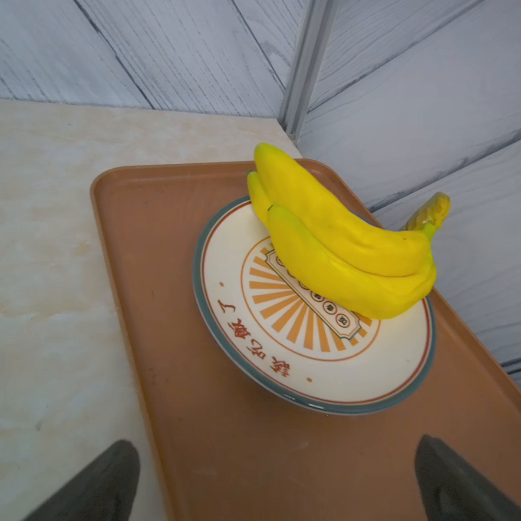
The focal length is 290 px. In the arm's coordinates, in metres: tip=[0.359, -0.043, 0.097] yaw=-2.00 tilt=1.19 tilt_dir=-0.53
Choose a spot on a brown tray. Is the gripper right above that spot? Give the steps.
Brown tray: at (160, 270)
Where the gripper would land: (243, 476)
Gap right in the picture ≈ -0.074 m
Gap up in the picture ≈ 0.119 m
Picture right, in the arm's axes = (cos(yaw), sin(yaw)) = (cos(-2.00), sin(-2.00)) = (-0.416, -0.909)
Picture up, in the arm's axes = (-sin(yaw), cos(yaw)) = (0.909, -0.416)
Move = gap right * picture right + gap up * picture up = -0.074 * (-0.416, -0.909) + 0.119 * (0.909, -0.416) = (0.139, 0.018) m
Target = tip + move = (0.359, -0.043) + (0.139, 0.018) = (0.498, -0.025) m
Distance to move = sqrt(0.139^2 + 0.018^2) = 0.140 m
Lined up (within 0.02 m)? 0.140 >= 0.02, so no
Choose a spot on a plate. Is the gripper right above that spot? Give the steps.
Plate: at (319, 374)
Where the gripper would land: (243, 476)
Gap right in the picture ≈ 0.044 m
Gap up in the picture ≈ 0.054 m
Picture right, in the arm's axes = (cos(yaw), sin(yaw)) = (cos(-2.00), sin(-2.00)) = (-0.416, -0.909)
Picture up, in the arm's axes = (-sin(yaw), cos(yaw)) = (0.909, -0.416)
Move = gap right * picture right + gap up * picture up = 0.044 * (-0.416, -0.909) + 0.054 * (0.909, -0.416) = (0.031, -0.062) m
Target = tip + move = (0.359, -0.043) + (0.031, -0.062) = (0.390, -0.105) m
Distance to move = sqrt(0.031^2 + (-0.062)^2) = 0.069 m
Lined up (within 0.02 m)? 0.069 >= 0.02, so no
